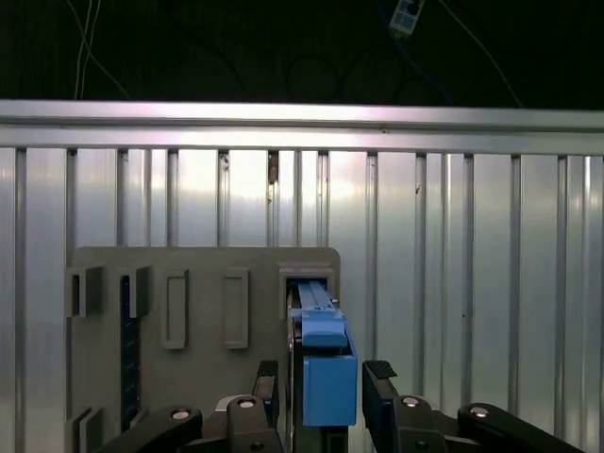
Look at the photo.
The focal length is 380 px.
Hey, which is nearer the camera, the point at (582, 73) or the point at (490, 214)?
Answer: the point at (490, 214)
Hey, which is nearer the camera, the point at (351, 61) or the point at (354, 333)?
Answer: the point at (354, 333)
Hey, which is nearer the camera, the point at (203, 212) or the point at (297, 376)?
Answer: the point at (297, 376)
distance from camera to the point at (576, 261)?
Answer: 309 mm
